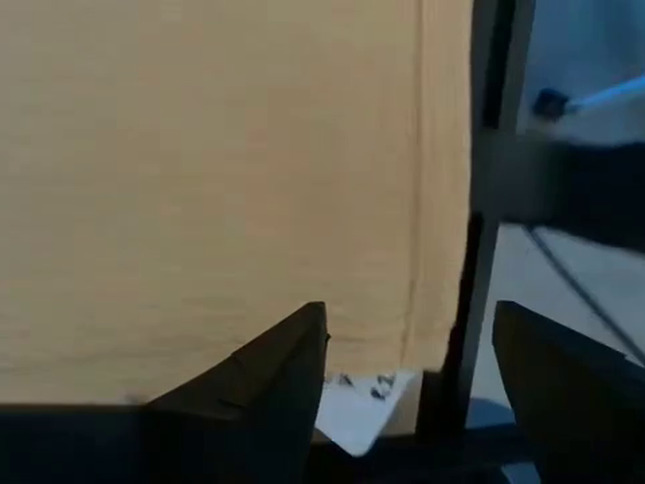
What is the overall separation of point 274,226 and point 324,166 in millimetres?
24

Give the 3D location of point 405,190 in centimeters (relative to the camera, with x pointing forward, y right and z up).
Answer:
(14.0, 2.7, 1.7)

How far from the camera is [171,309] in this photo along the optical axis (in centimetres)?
13.5

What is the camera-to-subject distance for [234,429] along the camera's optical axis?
54 millimetres

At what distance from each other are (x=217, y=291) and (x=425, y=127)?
0.269 feet

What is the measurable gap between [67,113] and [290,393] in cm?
9.6

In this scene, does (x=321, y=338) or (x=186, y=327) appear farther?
(x=186, y=327)

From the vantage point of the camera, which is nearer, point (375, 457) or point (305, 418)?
point (305, 418)

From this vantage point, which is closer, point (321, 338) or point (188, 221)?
point (321, 338)

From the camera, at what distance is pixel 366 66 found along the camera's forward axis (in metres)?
0.128

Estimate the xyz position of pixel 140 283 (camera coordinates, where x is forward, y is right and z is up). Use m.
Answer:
(0.134, -0.054, -0.012)

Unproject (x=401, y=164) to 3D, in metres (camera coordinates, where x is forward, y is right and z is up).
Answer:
(0.137, 0.025, 0.025)

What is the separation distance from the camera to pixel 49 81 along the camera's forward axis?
0.116 meters

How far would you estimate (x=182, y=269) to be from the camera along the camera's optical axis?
0.135 metres

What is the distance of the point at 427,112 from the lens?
0.133 meters

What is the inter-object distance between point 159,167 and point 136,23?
36 mm

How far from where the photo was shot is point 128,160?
12.1 cm

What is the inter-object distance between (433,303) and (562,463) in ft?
0.271

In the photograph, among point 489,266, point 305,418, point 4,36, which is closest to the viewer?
point 305,418

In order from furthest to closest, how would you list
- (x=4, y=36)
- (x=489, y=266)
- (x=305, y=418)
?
(x=489, y=266)
(x=4, y=36)
(x=305, y=418)

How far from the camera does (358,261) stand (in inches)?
5.68

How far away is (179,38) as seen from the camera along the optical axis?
0.377 ft
